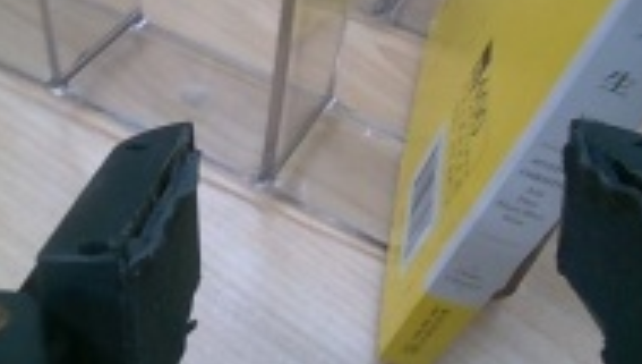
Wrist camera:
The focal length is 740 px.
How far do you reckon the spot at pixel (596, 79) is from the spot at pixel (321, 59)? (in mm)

114mm

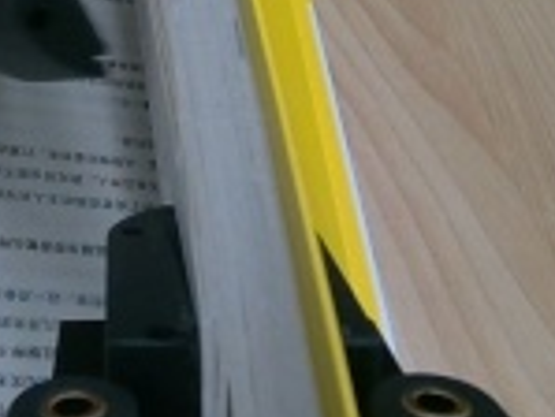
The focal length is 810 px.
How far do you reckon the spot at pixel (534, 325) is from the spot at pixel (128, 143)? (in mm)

122mm

